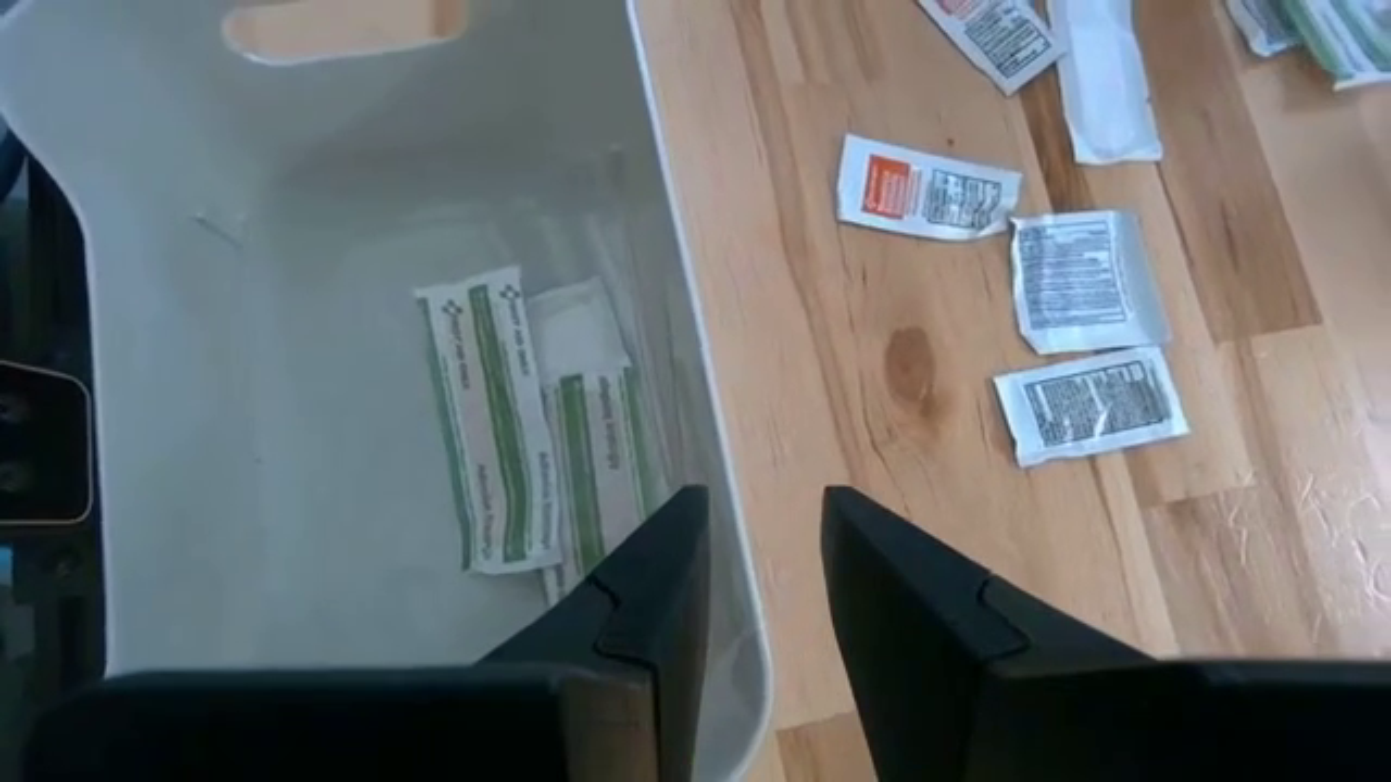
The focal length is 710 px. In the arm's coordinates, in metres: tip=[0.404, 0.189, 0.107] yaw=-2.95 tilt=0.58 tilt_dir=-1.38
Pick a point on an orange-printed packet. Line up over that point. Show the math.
Orange-printed packet: at (916, 194)
Where the gripper would land: (741, 529)
Error right in the picture ≈ 0.062 m
Error up in the picture ≈ 0.114 m
Picture right, in the arm's axes = (cos(yaw), sin(yaw)) = (cos(-2.95), sin(-2.95)) = (-0.982, -0.190)
Picture up, in the arm's axes = (-sin(yaw), cos(yaw)) = (0.190, -0.982)
Move = error right × picture right + error up × picture up = 0.062 × (-0.982, -0.190) + 0.114 × (0.190, -0.982) = (-0.039, -0.124) m
New position = tip + move = (0.404, 0.189) + (-0.039, -0.124) = (0.365, 0.065) m
Distance to move = √((-0.039)² + (-0.124)²) = 0.130 m
Lined up already (within 0.02 m)? 0.130 ≥ 0.02, so no
